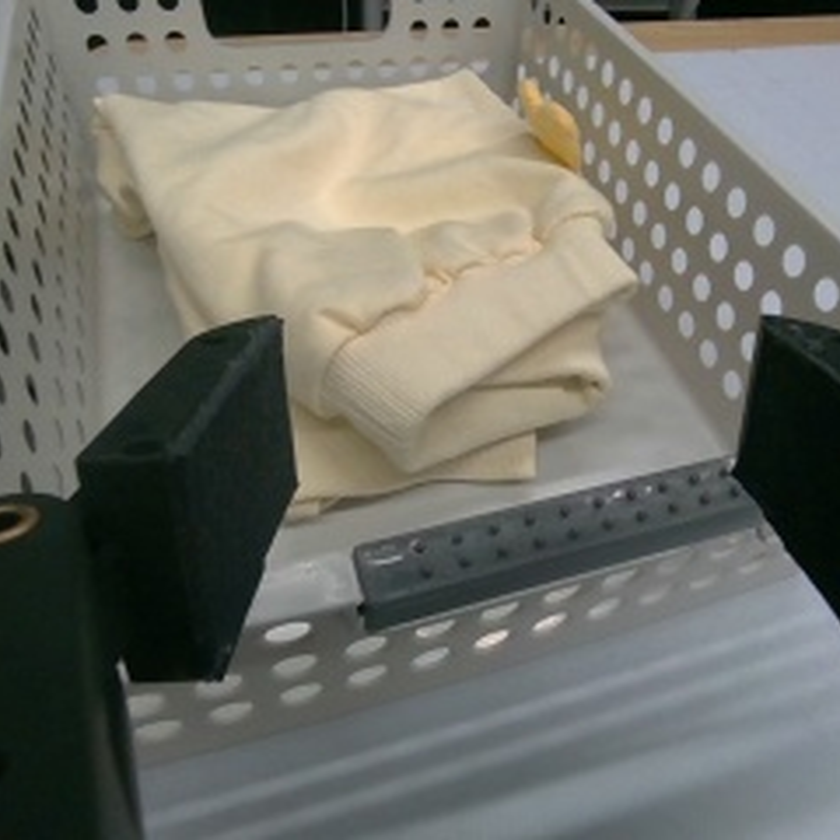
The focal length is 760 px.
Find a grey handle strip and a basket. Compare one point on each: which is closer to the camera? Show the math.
Grey handle strip: at (551, 540), depth ≈ 12.4 cm
Basket: at (771, 246), depth ≈ 21.6 cm
Depths: 12.4 < 21.6
Closer: grey handle strip
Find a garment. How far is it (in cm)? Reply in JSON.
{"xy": [404, 278], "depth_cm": 20.6}
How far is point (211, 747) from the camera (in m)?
0.171
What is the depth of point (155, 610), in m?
0.078
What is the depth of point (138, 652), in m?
0.079
